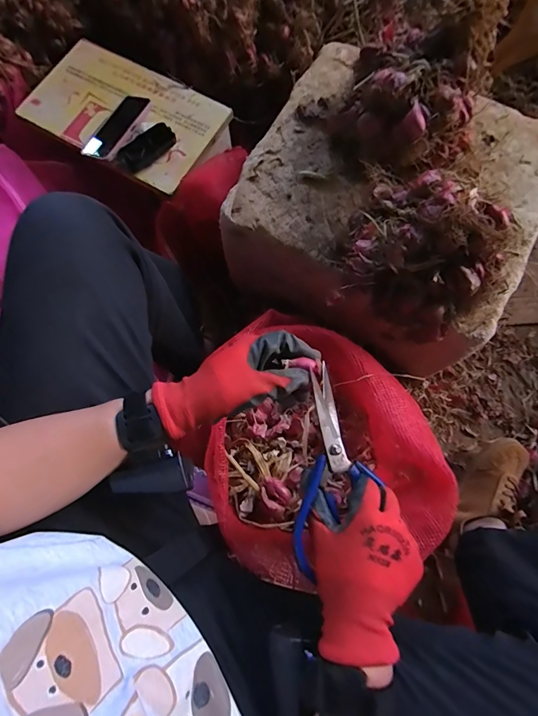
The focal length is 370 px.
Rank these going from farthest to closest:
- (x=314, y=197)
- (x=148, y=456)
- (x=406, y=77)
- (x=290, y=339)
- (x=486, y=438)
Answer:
(x=486, y=438), (x=314, y=197), (x=406, y=77), (x=290, y=339), (x=148, y=456)

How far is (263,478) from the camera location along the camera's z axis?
1.560 ft

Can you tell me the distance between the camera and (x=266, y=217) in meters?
0.577

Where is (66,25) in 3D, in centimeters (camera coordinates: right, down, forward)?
(-48.9, -80.3, 89.4)

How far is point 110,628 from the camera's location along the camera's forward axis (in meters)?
0.252

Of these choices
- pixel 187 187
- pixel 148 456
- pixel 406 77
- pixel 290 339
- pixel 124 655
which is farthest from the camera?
pixel 187 187

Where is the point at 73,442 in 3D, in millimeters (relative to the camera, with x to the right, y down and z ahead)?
(-172, 74, 327)

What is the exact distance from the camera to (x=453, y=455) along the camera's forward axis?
79.6cm

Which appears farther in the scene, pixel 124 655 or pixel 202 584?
pixel 202 584

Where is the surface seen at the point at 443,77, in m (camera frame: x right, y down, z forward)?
(0.230, -0.371, 0.490)

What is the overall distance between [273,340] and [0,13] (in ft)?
3.864

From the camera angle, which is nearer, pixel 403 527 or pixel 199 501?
pixel 403 527

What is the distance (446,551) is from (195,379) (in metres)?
0.685

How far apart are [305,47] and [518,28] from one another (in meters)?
0.680

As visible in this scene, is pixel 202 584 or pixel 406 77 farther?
pixel 406 77

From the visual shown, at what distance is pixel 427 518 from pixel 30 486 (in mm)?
390

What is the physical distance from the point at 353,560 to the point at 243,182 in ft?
1.791

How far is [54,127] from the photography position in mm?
783

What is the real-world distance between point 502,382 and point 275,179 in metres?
0.664

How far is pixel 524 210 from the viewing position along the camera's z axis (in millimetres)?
563

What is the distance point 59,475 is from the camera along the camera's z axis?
32.2 centimetres

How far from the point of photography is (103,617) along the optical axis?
25.2cm

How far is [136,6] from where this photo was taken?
854 mm
